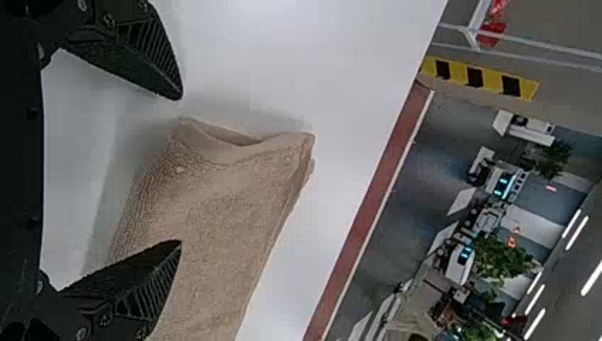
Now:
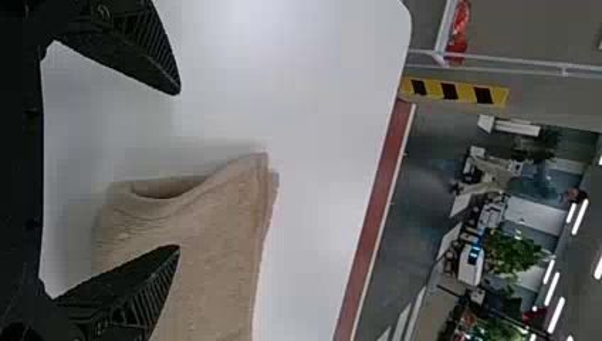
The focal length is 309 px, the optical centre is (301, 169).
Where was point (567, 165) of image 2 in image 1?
[574, 181]
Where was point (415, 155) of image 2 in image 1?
[422, 148]
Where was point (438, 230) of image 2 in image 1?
[433, 226]
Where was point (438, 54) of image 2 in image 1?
[470, 32]
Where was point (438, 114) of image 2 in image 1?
[454, 107]
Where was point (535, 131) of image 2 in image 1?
[549, 141]
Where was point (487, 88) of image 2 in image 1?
[517, 79]
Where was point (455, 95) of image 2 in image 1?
[480, 83]
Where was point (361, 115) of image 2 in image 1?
[391, 39]
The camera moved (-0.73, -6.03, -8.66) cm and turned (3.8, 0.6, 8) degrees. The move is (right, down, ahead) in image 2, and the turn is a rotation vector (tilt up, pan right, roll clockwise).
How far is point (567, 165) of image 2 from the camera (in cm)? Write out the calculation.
Same point in image 1: (574, 181)
Lens distortion: small
Corrected for the turn = (574, 181) rotated by (-3.8, -0.6, -8) degrees = (569, 164)
Shift in x = 569 - 567 = 2 px, too small to triangulate
Depth ~ 1113.9 cm
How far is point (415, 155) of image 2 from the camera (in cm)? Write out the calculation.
Same point in image 1: (422, 148)
Lens distortion: small
Corrected for the turn = (422, 148) rotated by (-3.8, -0.6, -8) degrees = (415, 152)
Shift in y = 152 - 155 = -3 px, too small to triangulate
Depth ~ 338.2 cm
